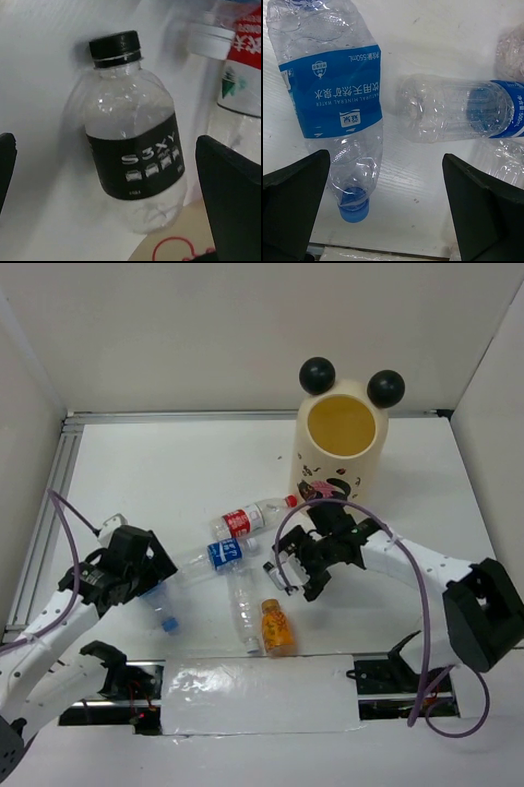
Query: Is the arm lined up on the black-labelled bottle @ (137, 152), give or take 2cm? Return a boolean.
Result: false
